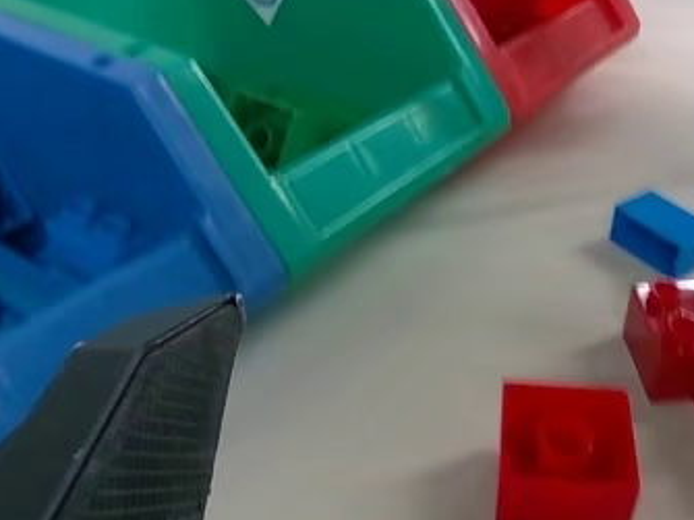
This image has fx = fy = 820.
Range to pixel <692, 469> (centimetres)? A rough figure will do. 20
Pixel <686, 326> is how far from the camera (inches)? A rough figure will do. 9
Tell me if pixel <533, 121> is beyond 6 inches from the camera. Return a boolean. True
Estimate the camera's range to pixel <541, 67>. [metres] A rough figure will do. 0.33
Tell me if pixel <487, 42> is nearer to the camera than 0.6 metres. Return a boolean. True
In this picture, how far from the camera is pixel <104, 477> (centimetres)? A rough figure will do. 7
